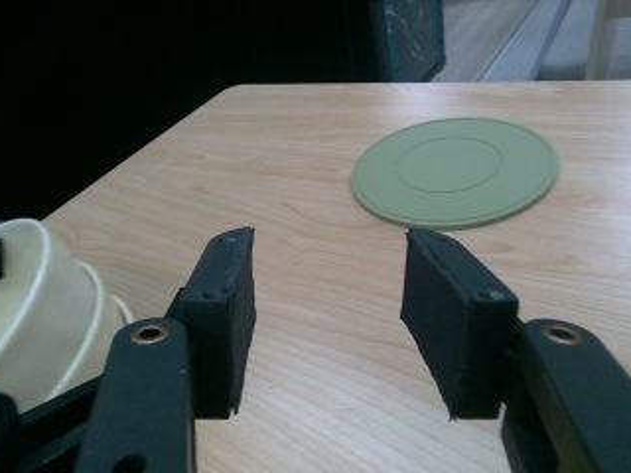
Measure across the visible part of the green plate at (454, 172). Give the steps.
Actual size ≈ 15.6 cm
Edge pixels: (351, 179), (557, 166)
Size in pixels = √((557 - 351)² + (179 - 166)²) = 206 px
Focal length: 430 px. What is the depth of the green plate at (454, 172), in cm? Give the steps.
Distance from the camera = focal length · actual size / size in pixels = 430 · 15.6 / 206 = 32.6 cm
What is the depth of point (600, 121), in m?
0.35
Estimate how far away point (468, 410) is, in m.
0.07
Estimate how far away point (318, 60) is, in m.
1.41
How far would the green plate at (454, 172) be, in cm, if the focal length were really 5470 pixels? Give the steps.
Distance from the camera = focal length · actual size / size in pixels = 5470 · 15.6 / 206 = 414.2 cm
